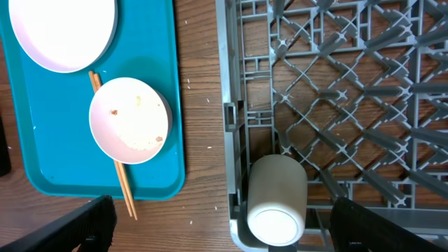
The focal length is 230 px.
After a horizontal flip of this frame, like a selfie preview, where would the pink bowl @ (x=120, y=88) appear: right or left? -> right
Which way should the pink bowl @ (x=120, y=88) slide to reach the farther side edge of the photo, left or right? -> right
